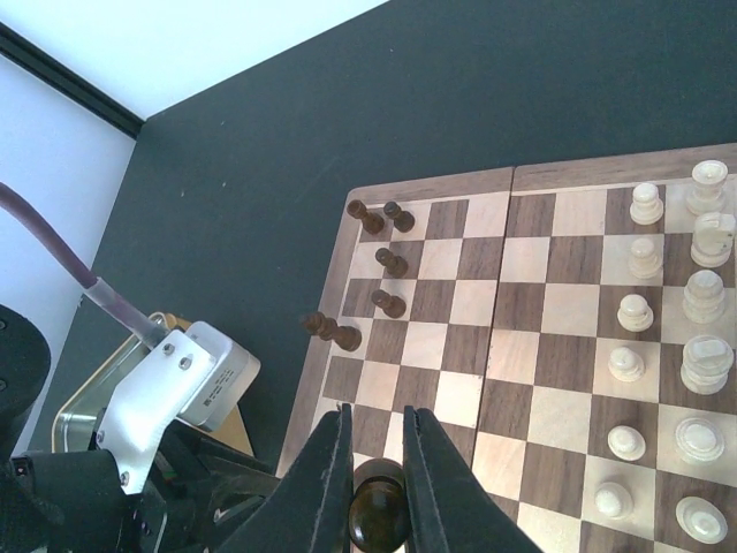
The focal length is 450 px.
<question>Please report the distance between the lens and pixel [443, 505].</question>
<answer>Maybe 5.7 cm.</answer>
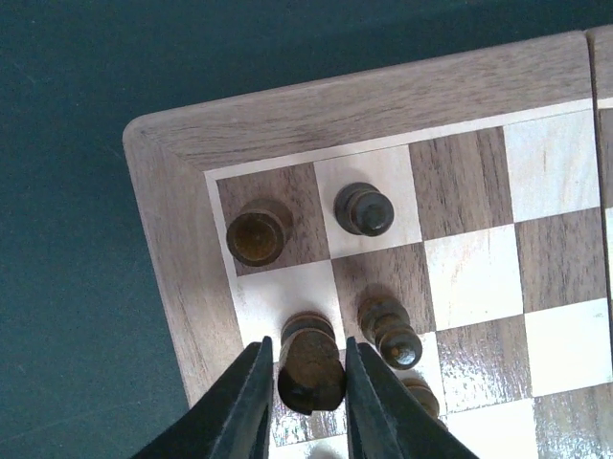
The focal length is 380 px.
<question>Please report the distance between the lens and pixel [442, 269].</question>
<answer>Maybe 12.0 cm.</answer>
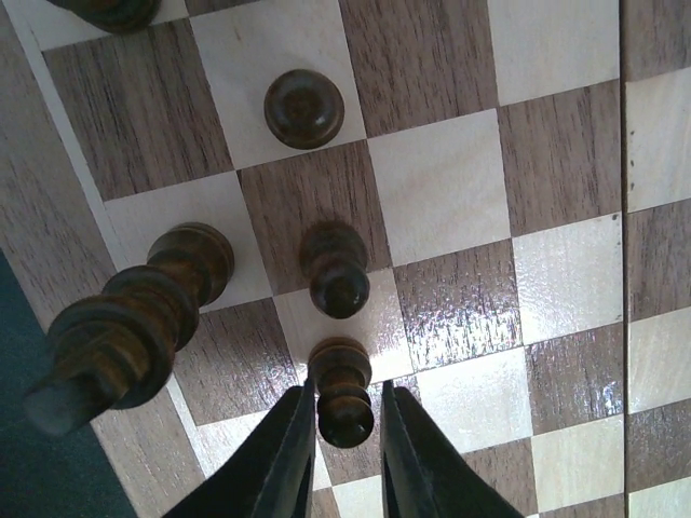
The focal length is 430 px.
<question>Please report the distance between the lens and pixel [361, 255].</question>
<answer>Maybe 9.1 cm.</answer>
